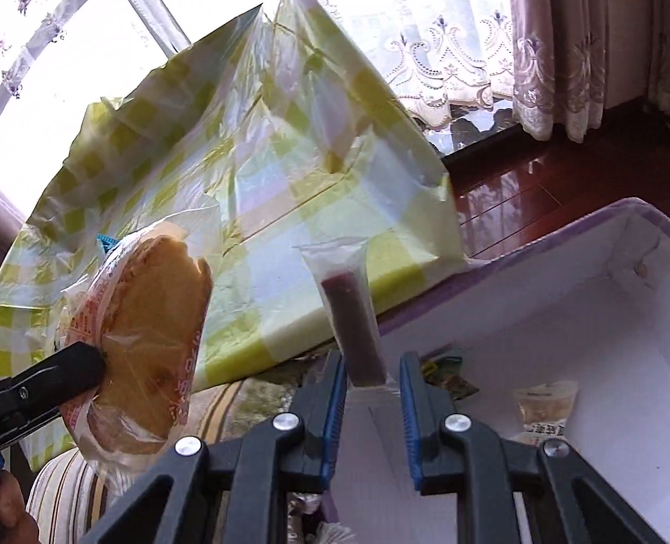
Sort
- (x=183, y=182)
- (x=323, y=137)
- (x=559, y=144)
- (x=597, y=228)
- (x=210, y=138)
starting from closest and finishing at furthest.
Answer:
(x=597, y=228) < (x=323, y=137) < (x=183, y=182) < (x=210, y=138) < (x=559, y=144)

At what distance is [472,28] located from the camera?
2.465 ft

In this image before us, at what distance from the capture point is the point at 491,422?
0.230 metres

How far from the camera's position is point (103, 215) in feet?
1.990

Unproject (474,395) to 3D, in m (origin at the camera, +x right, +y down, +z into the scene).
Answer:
(0.119, 0.109, 0.251)

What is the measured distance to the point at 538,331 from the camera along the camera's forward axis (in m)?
0.260

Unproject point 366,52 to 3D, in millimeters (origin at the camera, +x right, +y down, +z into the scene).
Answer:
(70, -616, 761)

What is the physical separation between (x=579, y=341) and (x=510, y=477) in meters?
0.257

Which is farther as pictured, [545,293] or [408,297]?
[545,293]

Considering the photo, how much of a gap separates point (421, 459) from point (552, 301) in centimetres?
27.5

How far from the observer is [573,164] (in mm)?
857

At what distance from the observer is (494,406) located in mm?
239

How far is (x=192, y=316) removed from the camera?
130 mm

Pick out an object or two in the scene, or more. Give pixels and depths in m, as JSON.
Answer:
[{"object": "purple-rimmed white box", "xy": [650, 330], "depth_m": 0.199}]

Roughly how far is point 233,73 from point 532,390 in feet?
2.110

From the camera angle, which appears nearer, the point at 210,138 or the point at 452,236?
the point at 452,236

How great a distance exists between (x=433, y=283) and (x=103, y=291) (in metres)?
0.184

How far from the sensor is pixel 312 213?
267 mm
